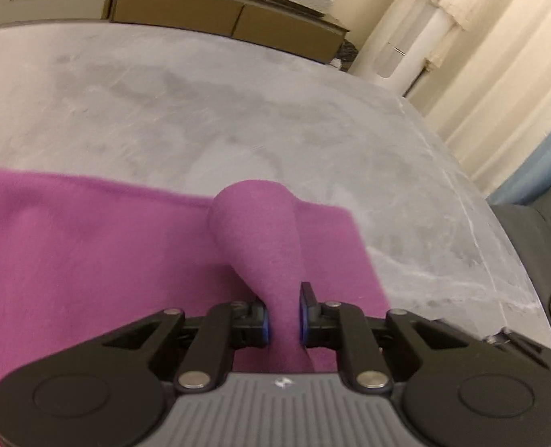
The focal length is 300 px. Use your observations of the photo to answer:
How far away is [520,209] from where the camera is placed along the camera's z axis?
975 millimetres

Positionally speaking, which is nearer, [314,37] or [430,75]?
[314,37]

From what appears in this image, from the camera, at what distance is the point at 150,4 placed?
3.248 ft

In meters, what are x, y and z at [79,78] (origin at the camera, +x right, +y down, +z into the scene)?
(-0.223, -0.164, 0.254)

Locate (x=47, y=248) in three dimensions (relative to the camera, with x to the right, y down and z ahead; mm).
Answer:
(-146, 16, 148)

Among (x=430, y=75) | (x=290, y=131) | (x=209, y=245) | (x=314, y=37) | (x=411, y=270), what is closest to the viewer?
(x=209, y=245)

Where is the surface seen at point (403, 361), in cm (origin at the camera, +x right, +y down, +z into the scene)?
(3.7, 4.1, 7.6)

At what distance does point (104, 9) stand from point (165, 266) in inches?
57.02

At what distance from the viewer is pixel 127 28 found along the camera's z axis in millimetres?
363

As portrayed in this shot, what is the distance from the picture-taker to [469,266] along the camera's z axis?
13.45 inches

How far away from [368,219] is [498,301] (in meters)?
0.250

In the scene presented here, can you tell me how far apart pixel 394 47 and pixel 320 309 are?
1.941 m

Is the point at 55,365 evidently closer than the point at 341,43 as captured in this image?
Yes

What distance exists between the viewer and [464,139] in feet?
5.143

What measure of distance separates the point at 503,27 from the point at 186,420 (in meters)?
2.159

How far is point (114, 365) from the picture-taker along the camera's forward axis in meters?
0.062

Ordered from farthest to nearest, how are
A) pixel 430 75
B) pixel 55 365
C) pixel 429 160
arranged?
1. pixel 430 75
2. pixel 429 160
3. pixel 55 365

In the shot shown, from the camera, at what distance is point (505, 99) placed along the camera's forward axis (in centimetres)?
126.1

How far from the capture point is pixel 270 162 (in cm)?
28.9

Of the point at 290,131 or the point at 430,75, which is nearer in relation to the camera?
the point at 290,131

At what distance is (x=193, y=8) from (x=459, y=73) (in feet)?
5.342

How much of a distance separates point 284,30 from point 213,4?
0.395m

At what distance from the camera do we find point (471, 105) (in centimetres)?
148.0
